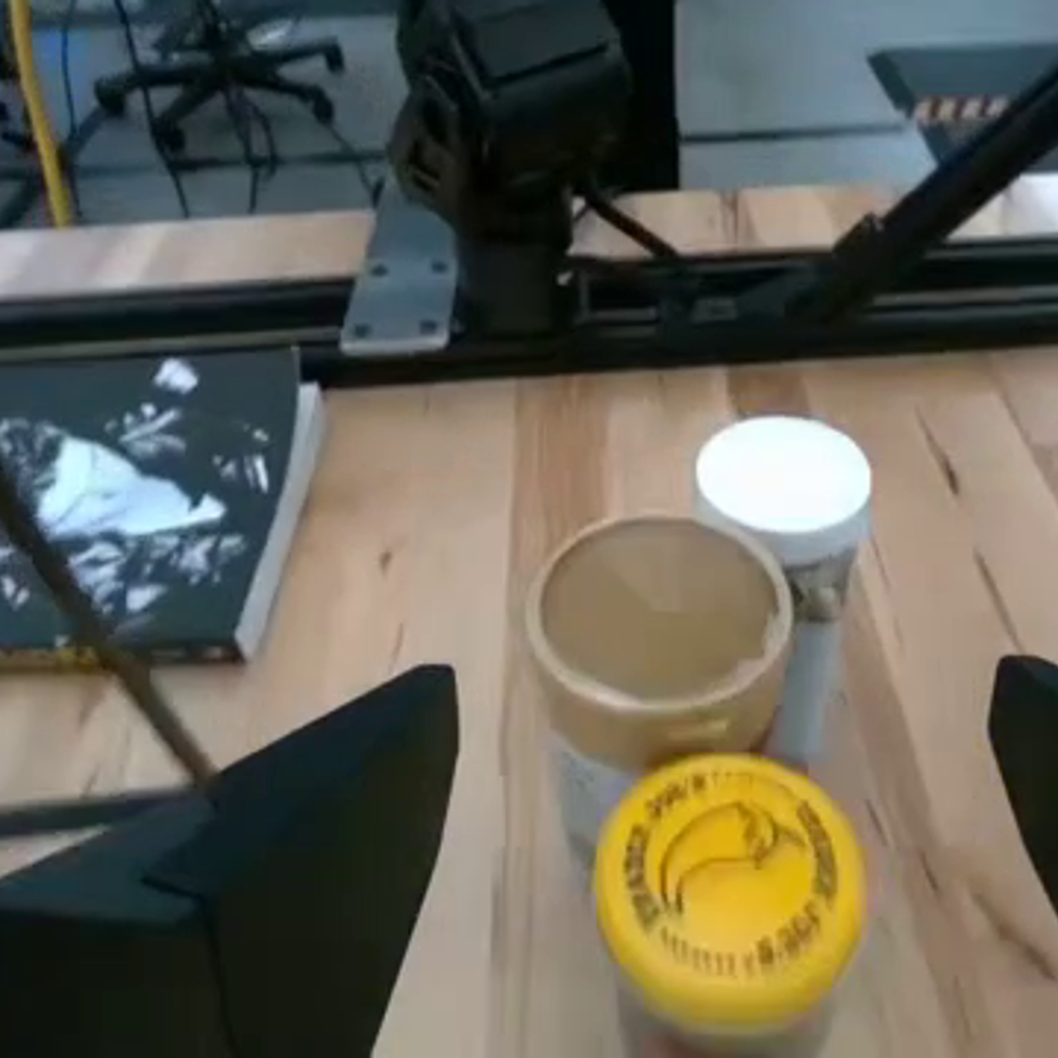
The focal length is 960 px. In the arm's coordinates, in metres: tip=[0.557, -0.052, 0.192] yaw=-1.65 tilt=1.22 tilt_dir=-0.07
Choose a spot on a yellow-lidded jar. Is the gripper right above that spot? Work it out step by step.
Yellow-lidded jar: at (733, 868)
Going straight down, the gripper lands at: (730, 984)
Offset right in the picture ≈ 0.001 m
Offset up in the picture ≈ 0.019 m
Picture right, in the arm's axes = (cos(yaw), sin(yaw)) = (cos(-1.65), sin(-1.65)) = (-0.079, -0.997)
Picture up, in the arm's axes = (-sin(yaw), cos(yaw)) = (0.997, -0.079)
Move = offset right × picture right + offset up × picture up = 0.001 × (-0.079, -0.997) + 0.019 × (0.997, -0.079) = (0.019, -0.002) m
Target = tip + move = (0.557, -0.052) + (0.019, -0.002) = (0.576, -0.054) m
Length of the move = √(0.019² + (-0.002)²) = 0.019 m
Lined up (within 0.02 m)? 0.019 < 0.02, so yes
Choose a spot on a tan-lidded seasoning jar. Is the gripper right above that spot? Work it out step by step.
Tan-lidded seasoning jar: at (659, 606)
Going straight down, the gripper lands at: (730, 984)
Offset right in the picture ≈ -0.011 m
Offset up in the picture ≈ 0.081 m
Picture right, in the arm's axes = (cos(yaw), sin(yaw)) = (cos(-1.65), sin(-1.65)) = (-0.079, -0.997)
Picture up, in the arm's axes = (-sin(yaw), cos(yaw)) = (0.997, -0.079)
Move = offset right × picture right + offset up × picture up = -0.011 × (-0.079, -0.997) + 0.081 × (0.997, -0.079) = (0.082, 0.005) m
Target = tip + move = (0.557, -0.052) + (0.082, 0.005) = (0.639, -0.047) m
Length of the move = √(0.082² + 0.005²) = 0.082 m
Lined up (within 0.02 m)? 0.082 ≥ 0.02, so no
